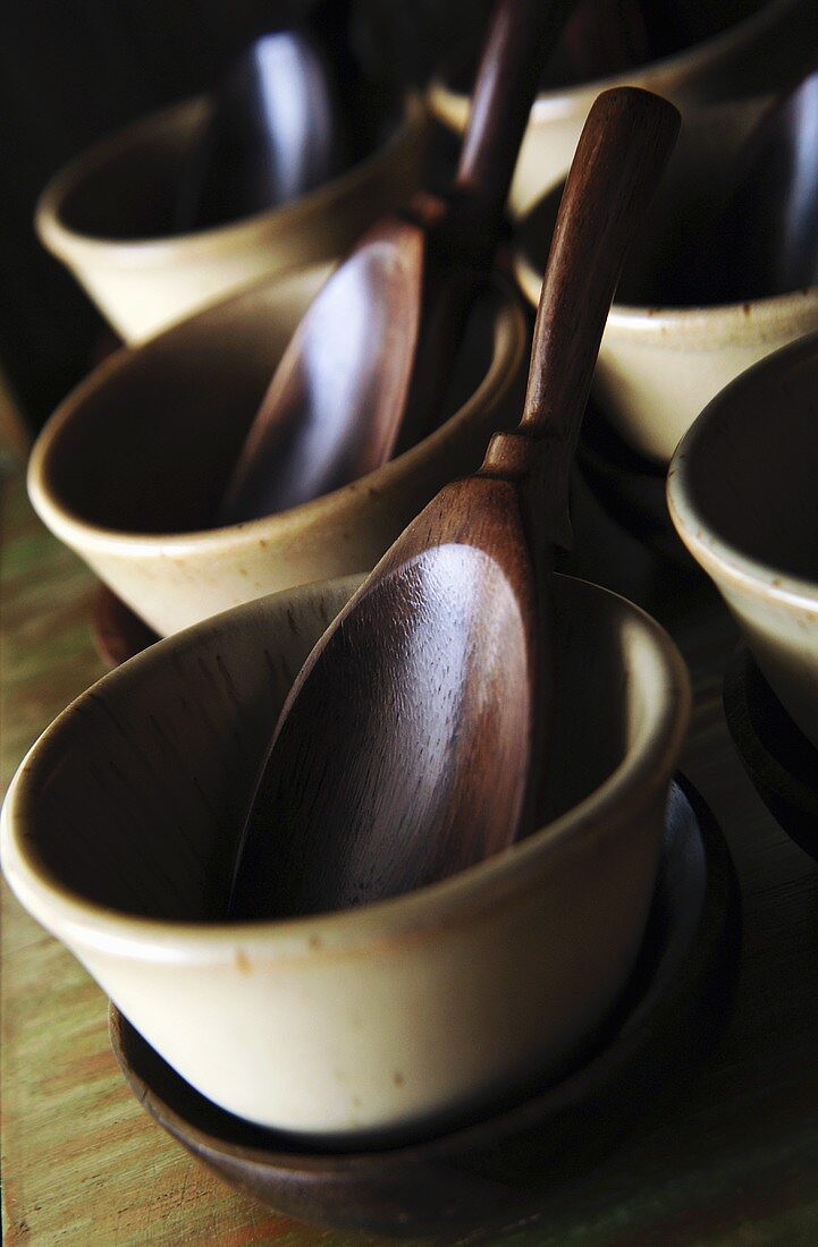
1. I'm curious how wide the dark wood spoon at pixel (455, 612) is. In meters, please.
0.045 m
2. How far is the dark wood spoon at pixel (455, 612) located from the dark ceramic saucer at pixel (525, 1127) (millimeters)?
91 mm
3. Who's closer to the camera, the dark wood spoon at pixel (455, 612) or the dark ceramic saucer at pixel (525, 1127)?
the dark ceramic saucer
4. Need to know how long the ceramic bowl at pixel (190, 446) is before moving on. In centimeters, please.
11.7 cm
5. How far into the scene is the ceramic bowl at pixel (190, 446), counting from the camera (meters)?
0.502 m
